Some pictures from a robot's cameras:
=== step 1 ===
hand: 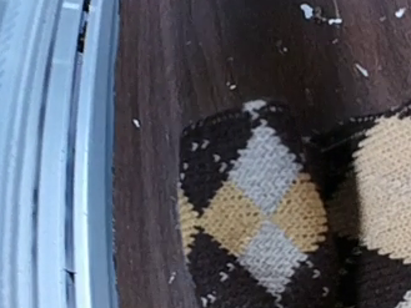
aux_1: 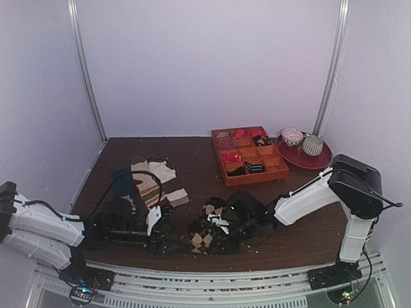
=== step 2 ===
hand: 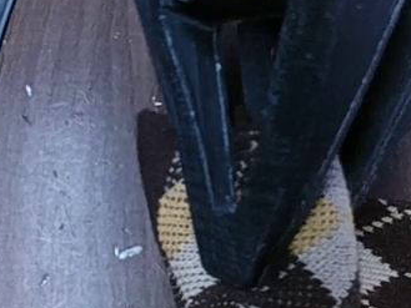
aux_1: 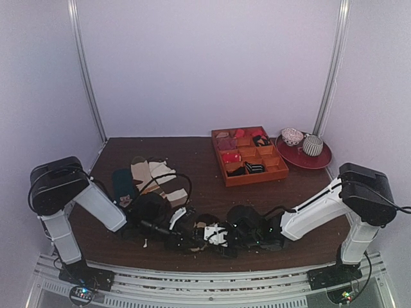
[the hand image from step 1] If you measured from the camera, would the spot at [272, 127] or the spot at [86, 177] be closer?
The spot at [272, 127] is nearer.

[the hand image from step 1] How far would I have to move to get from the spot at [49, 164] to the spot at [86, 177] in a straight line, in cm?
Approximately 3.5 centimetres.

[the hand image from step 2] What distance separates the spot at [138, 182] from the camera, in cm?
Close to 12.7 centimetres.

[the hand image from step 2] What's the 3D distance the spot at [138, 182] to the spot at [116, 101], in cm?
Looks like 2.9 centimetres.

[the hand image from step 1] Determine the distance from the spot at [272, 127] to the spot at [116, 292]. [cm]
approx 9.5 centimetres

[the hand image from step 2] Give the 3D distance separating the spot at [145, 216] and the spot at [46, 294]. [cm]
I get 3.7 centimetres.

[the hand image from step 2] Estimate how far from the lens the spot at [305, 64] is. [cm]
Roughly 6.2 centimetres from the viewpoint.

